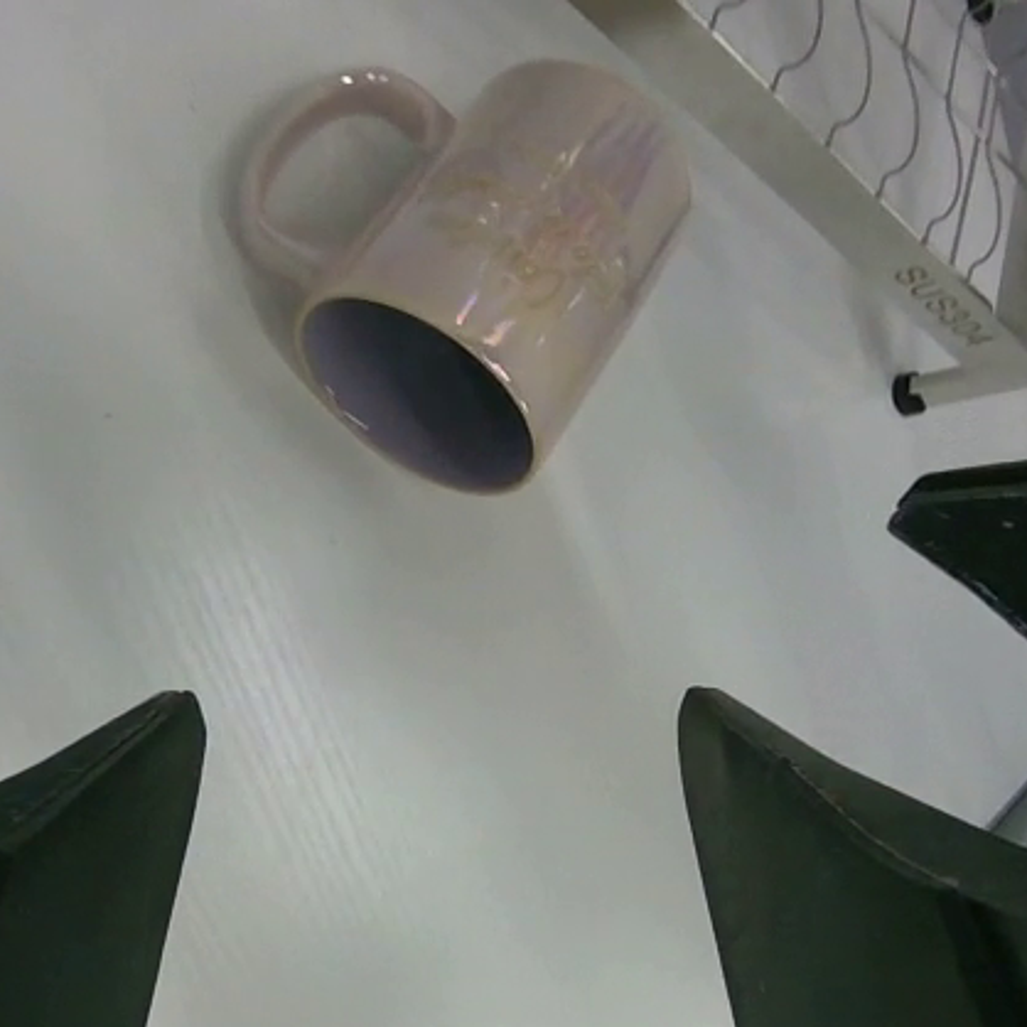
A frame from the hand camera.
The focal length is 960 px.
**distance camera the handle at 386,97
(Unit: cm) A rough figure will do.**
Around 33 centimeters

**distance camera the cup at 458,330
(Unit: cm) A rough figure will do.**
Around 26 centimeters

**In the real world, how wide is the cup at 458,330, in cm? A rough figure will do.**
Around 13 centimeters

